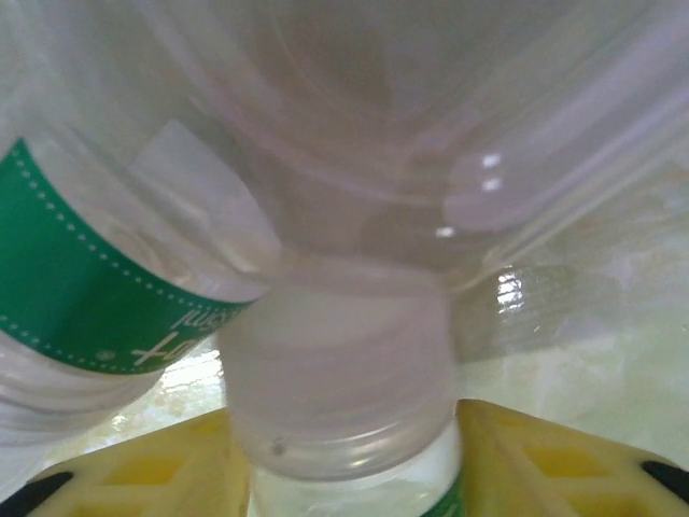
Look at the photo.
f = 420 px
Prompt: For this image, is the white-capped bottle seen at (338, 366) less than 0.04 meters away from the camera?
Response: no

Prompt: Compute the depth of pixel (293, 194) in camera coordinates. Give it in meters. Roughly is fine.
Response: 0.09 meters

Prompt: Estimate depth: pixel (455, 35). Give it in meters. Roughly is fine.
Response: 0.08 meters

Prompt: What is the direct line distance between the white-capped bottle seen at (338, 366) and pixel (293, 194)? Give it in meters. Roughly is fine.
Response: 0.04 meters

